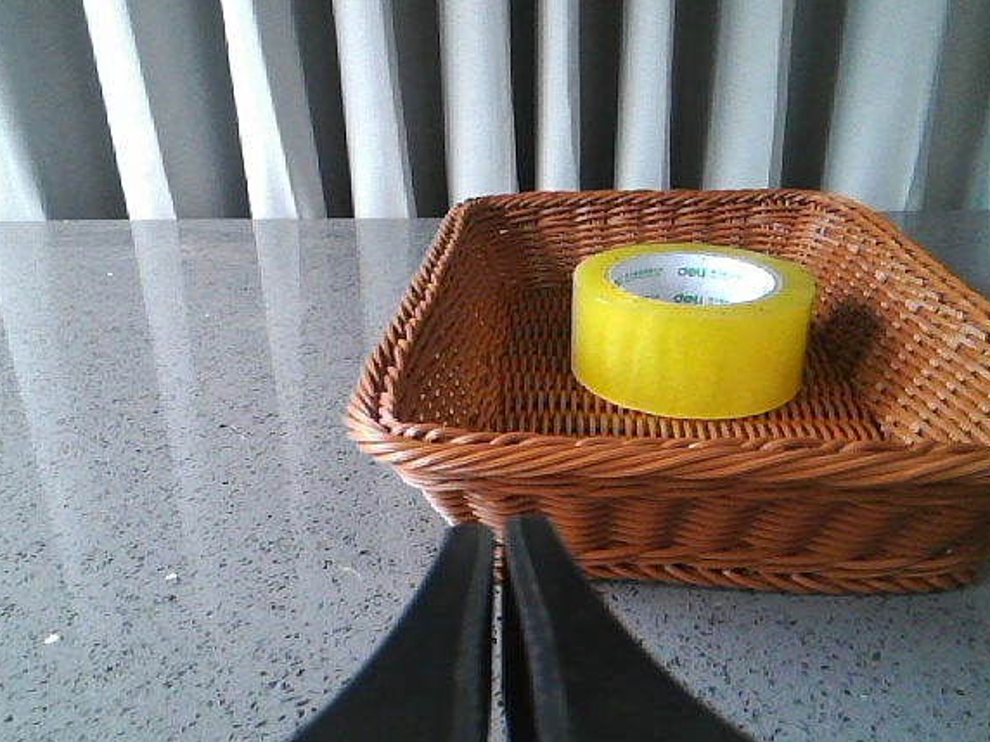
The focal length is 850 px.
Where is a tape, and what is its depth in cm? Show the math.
Pixel: (691, 329)
Endpoints: (572, 326), (807, 335)
Size in pixels = √((807 − 572)² + (335 − 326)²) = 235 px
Actual size ≈ 10.8 cm
Distance = focal length × actual size / size in pixels = 850 × 10.8 / 235 = 39.1 cm
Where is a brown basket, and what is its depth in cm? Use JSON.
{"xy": [840, 509], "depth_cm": 25.6}
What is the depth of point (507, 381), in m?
0.425
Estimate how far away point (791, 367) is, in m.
0.390
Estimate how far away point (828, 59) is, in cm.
73.5
